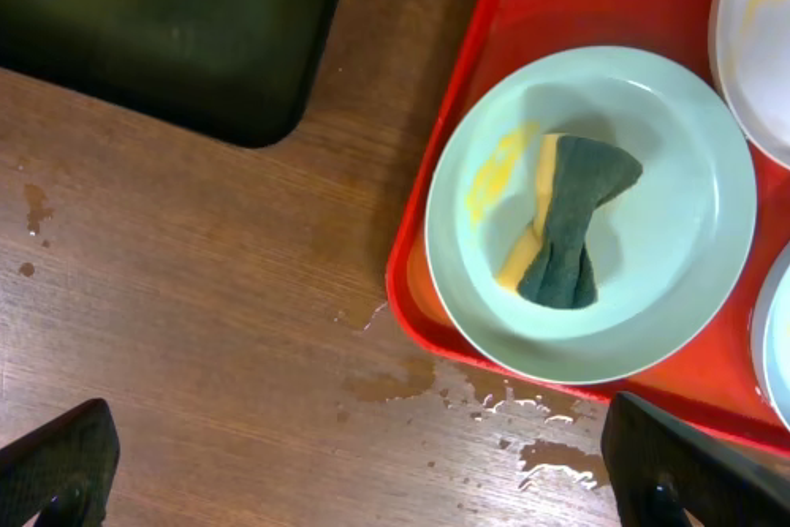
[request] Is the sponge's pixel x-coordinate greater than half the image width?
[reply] yes
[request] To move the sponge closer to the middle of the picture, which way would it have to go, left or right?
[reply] left
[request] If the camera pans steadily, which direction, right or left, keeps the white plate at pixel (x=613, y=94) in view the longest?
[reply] right
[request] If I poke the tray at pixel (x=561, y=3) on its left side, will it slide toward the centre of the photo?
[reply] no
